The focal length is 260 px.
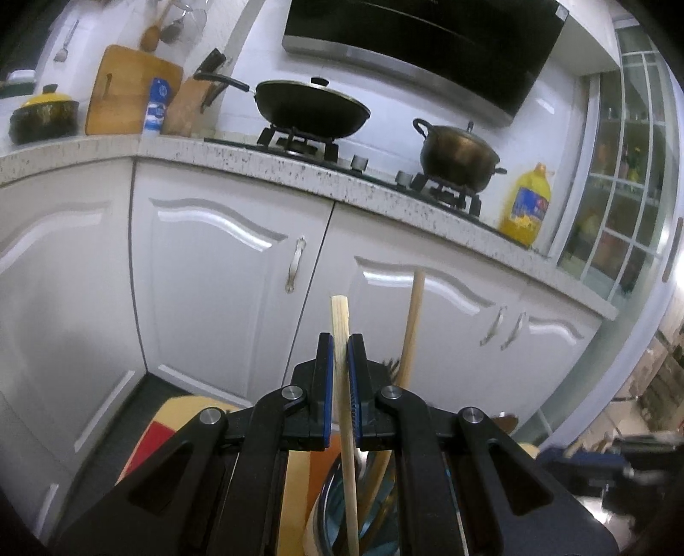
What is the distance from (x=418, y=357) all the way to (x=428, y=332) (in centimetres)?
6.9

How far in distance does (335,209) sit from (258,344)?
13.69 inches

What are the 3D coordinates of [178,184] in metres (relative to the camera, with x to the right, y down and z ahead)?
(-0.312, -0.188, 0.422)

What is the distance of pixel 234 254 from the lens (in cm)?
47.9

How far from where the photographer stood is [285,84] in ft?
1.528

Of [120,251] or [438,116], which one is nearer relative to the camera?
[120,251]

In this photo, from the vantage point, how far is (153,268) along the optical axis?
50.5cm

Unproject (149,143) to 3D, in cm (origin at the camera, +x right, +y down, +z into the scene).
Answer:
(-36.9, -26.7, 36.7)

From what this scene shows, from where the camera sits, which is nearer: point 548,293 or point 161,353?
point 548,293

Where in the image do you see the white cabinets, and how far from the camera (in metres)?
(231, 274), 0.497 metres

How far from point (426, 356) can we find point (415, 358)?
0.027 metres

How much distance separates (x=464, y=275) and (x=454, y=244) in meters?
0.070

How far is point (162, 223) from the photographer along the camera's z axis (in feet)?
1.502

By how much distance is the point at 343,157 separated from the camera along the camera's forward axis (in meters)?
0.911

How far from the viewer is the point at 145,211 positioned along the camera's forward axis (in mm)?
447

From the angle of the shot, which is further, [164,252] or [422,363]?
[422,363]

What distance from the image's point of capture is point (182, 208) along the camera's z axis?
445 mm

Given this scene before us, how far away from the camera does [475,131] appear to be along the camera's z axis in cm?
81.8
